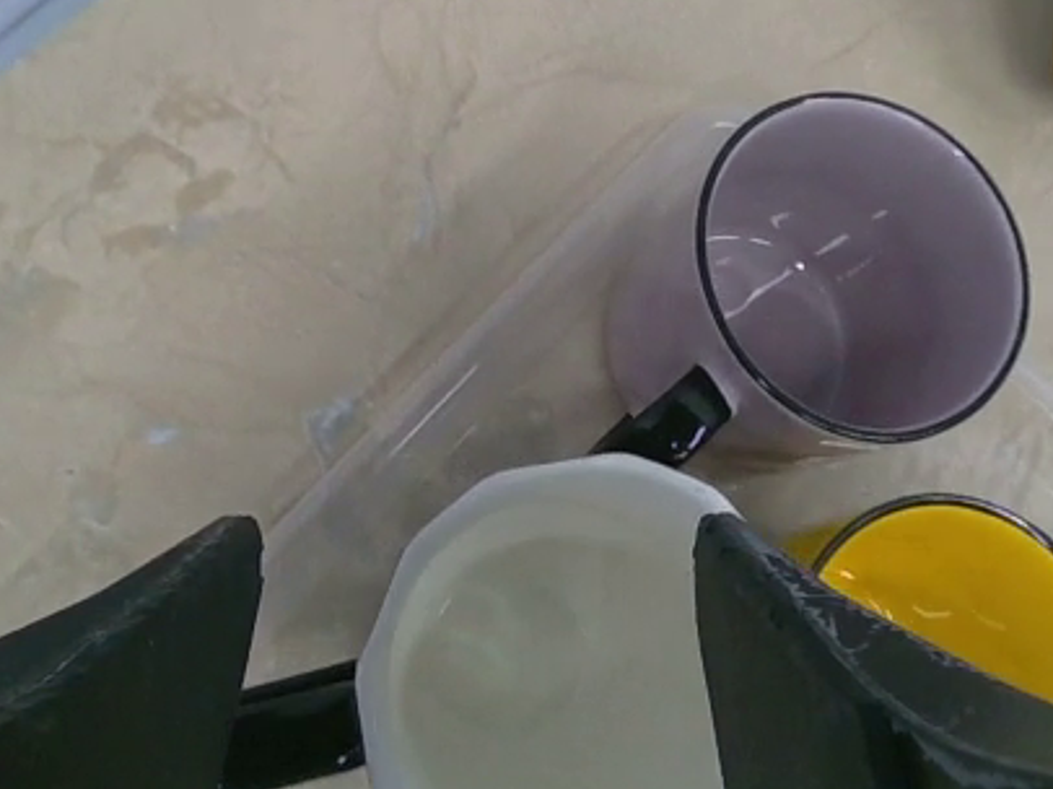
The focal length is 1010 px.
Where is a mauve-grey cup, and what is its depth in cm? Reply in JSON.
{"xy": [839, 271], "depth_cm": 31.7}
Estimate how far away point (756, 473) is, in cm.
31.5
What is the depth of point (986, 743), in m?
0.07
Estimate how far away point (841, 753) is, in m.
0.08
